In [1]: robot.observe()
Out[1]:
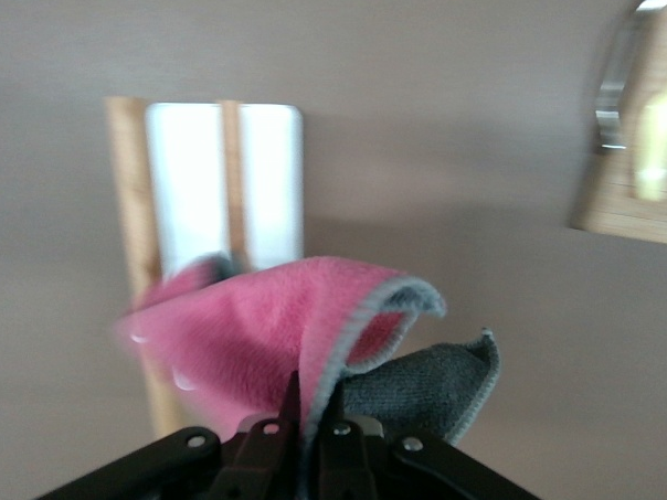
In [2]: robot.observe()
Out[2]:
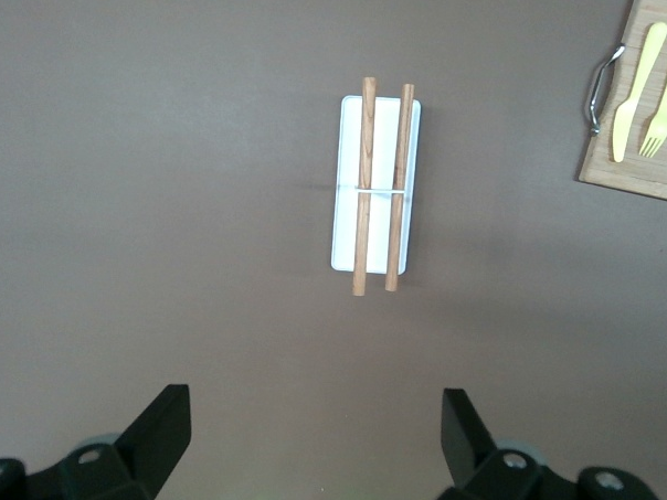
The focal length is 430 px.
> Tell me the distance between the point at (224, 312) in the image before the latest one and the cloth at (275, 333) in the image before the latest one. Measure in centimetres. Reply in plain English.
It comes to 3.6 centimeters.
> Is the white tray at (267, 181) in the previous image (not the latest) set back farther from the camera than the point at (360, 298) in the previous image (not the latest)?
yes
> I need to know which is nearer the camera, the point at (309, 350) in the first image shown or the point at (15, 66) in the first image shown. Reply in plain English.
The point at (309, 350) in the first image shown, by the look of it.
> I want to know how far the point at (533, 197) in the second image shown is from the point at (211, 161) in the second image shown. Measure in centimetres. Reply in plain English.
Best guess: 45.0 centimeters.
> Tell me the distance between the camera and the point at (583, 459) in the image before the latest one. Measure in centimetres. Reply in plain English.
I'd say 40.0 centimeters.
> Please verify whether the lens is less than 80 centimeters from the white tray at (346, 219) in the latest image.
yes
